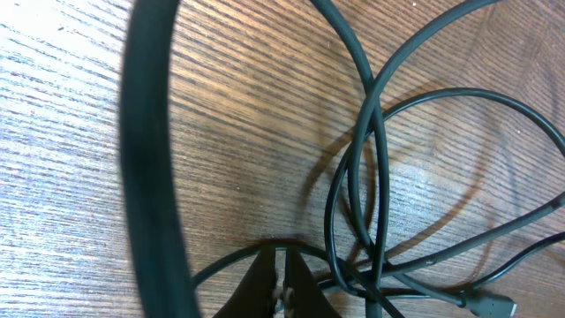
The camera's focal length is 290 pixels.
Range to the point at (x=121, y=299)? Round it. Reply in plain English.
That's 10 cm.
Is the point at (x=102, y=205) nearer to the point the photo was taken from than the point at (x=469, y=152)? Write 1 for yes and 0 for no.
1
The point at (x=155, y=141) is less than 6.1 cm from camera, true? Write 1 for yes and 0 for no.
0
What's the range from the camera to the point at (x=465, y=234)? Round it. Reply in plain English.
Around 15 cm.
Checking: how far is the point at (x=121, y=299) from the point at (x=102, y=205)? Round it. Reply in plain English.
Around 3 cm, point to point.
